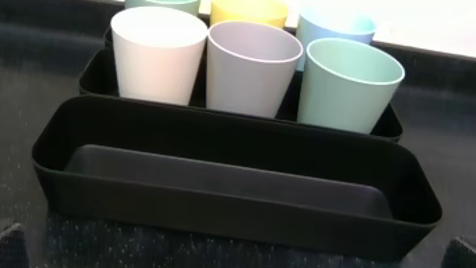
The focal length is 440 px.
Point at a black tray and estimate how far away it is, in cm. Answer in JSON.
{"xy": [279, 148], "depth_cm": 34.4}
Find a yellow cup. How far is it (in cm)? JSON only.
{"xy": [249, 0], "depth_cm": 45.1}
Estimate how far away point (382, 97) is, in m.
0.34
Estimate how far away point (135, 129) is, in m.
0.34
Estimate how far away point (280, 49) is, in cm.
37.4
